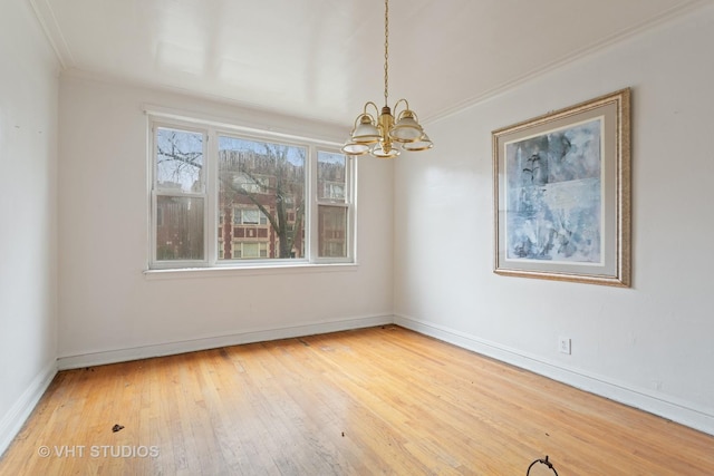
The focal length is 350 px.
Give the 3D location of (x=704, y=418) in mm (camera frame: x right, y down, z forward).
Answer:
(2081, 1082, 2111)

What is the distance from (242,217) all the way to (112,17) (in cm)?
208

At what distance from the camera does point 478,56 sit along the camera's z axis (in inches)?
109

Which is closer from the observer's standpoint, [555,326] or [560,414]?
[560,414]

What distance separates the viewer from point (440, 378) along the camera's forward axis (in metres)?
2.90

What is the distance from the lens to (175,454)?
186cm

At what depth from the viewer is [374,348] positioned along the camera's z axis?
369cm

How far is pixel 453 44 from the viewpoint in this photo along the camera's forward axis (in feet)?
8.50

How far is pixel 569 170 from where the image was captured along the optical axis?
110 inches

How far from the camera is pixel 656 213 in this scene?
2344 millimetres

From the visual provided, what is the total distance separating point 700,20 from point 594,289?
1815 millimetres

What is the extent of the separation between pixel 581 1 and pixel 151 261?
13.0 ft

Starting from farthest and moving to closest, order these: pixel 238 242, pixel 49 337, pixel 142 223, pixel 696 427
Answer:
pixel 238 242 → pixel 142 223 → pixel 49 337 → pixel 696 427

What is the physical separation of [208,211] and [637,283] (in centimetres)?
377

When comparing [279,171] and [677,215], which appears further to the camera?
[279,171]

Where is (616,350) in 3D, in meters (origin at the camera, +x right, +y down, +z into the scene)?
(1.86, 0.81, 2.52)

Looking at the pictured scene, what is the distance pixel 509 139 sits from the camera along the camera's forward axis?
3.26 metres

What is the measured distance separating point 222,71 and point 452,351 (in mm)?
3387

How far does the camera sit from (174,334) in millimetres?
3451

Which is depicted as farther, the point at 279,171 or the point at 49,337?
the point at 279,171

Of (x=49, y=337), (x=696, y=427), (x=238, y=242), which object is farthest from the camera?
(x=238, y=242)

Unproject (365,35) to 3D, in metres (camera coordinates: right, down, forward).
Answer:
(0.06, -1.42, 2.47)

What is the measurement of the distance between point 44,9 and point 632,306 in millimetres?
4321
